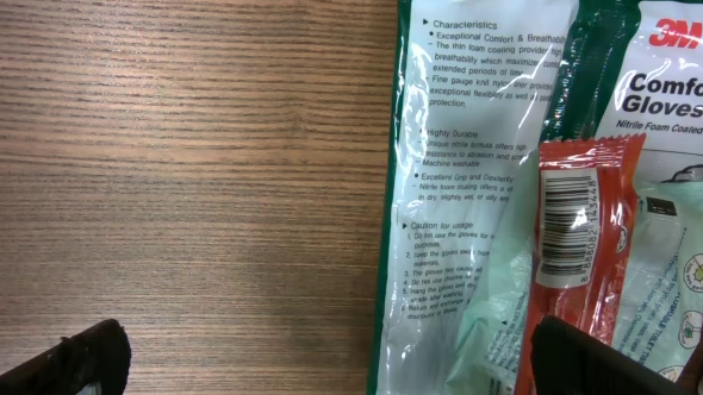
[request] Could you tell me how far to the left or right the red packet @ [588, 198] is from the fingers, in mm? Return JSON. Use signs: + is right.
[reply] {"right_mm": 68}
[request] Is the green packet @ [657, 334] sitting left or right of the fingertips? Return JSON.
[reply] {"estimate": "right"}
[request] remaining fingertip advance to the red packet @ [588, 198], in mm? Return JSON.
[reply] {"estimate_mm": 20}
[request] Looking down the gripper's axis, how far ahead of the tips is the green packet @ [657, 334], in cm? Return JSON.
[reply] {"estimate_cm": 2.4}
